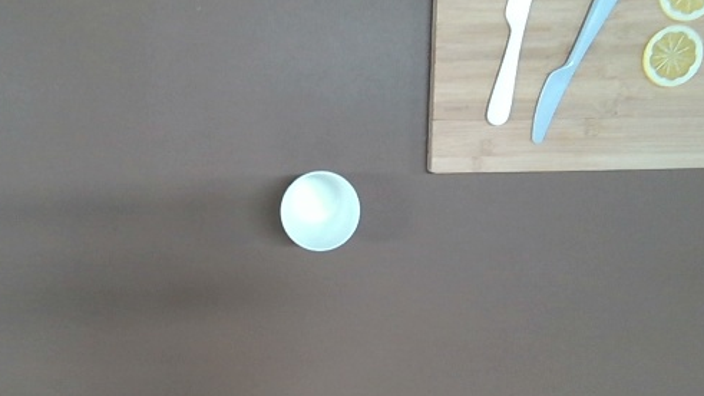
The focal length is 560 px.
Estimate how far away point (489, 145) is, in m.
0.58
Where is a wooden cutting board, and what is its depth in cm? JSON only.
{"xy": [615, 121], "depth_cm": 58.0}
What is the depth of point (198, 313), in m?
0.64
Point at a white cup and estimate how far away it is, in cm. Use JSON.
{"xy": [320, 207], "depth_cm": 59.0}
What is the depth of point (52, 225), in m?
0.62
